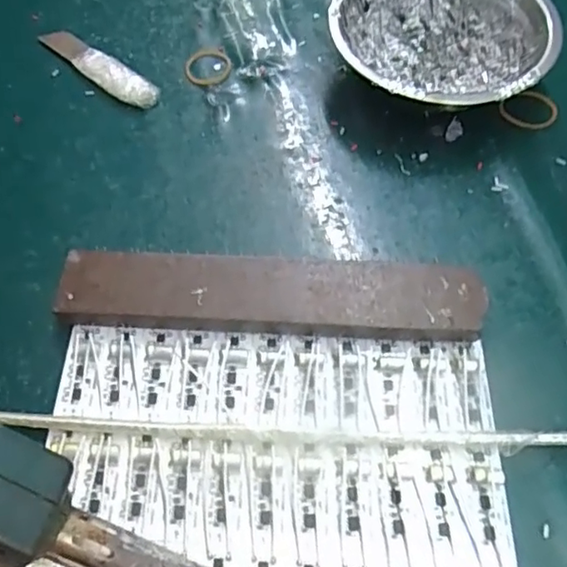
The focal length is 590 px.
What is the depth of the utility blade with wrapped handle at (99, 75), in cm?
38.3
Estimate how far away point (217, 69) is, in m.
0.38
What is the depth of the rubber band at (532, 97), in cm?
34.6
